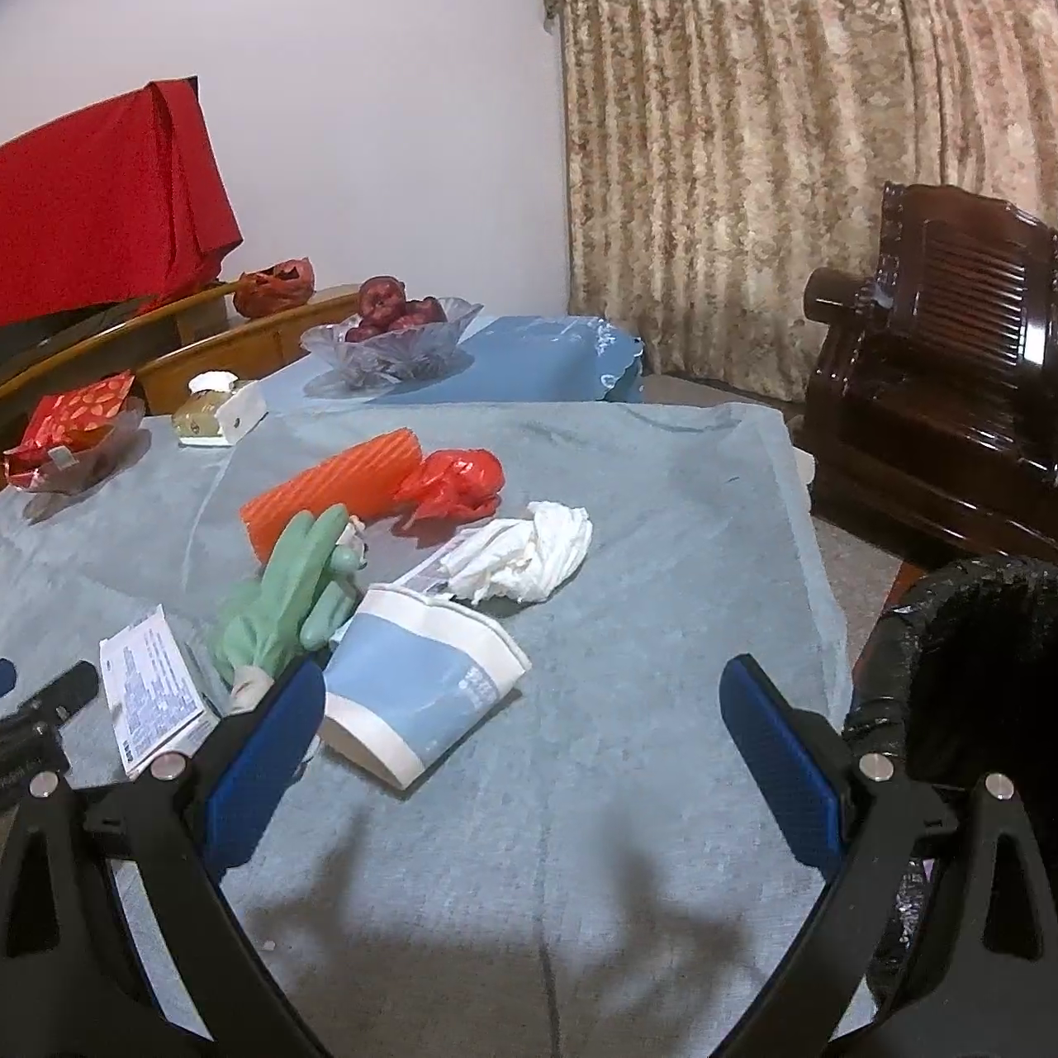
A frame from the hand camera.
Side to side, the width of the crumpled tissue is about forty-nine millimetres.
